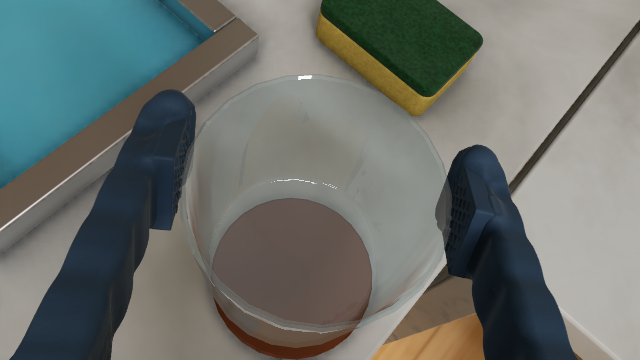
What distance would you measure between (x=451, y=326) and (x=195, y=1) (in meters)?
1.02

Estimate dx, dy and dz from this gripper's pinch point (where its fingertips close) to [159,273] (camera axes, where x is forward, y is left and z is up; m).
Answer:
(0.092, 0.087, -0.057)

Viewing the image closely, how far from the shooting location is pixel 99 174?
0.28m

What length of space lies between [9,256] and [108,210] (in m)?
0.19

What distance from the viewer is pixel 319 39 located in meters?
0.34

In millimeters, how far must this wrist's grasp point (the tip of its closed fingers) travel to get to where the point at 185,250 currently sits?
133

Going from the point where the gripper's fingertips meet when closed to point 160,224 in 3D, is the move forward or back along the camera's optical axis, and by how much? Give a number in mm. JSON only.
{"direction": "back", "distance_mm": 31}

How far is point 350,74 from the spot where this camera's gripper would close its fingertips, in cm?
17.5

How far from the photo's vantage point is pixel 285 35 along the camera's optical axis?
343 millimetres

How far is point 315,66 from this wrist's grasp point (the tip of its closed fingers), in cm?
17.5

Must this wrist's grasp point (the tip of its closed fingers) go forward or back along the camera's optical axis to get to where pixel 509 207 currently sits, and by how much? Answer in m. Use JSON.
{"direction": "back", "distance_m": 0.027}

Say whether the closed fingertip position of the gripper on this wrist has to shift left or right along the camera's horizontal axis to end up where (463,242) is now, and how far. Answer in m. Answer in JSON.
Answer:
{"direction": "right", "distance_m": 0.042}

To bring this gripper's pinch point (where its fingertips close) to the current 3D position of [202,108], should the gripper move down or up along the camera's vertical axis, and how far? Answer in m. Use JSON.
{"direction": "up", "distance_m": 0.038}

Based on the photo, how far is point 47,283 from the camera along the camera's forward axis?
25.9 cm

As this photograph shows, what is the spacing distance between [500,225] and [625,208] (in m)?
0.24

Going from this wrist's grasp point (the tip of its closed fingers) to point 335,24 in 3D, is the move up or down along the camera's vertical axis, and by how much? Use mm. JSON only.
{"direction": "up", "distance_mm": 93}

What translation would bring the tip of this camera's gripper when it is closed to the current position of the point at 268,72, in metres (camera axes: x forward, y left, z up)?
(0.153, 0.035, 0.064)

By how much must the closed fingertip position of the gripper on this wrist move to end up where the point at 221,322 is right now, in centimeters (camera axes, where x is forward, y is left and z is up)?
(8.7, 5.3, -8.2)

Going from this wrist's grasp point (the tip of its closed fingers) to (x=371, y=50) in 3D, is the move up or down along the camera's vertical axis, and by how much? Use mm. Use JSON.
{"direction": "up", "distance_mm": 74}

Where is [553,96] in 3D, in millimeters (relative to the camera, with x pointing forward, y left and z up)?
(356, -167, 60)
